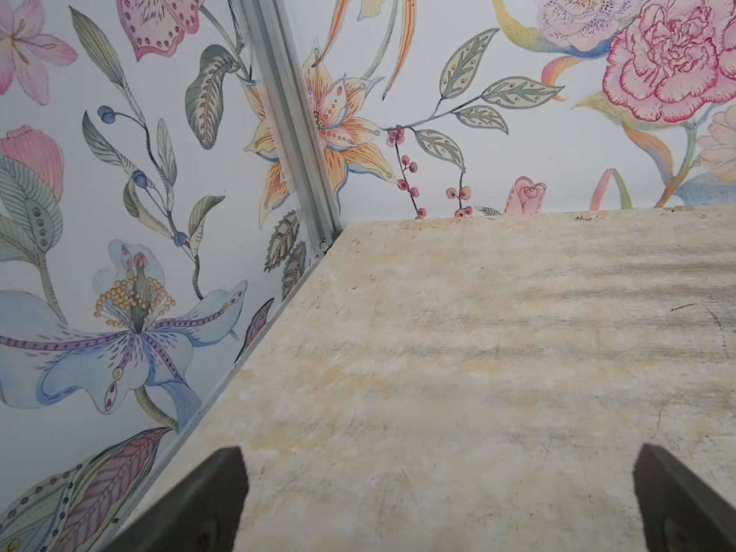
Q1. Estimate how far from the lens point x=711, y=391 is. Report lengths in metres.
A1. 0.225 metres

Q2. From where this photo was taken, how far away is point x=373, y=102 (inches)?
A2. 19.5 inches

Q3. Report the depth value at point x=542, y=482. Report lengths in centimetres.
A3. 21.6 centimetres

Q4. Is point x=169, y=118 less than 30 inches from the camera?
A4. yes

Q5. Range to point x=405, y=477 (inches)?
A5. 9.6 inches

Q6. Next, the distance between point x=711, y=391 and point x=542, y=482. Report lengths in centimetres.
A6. 12.6 centimetres

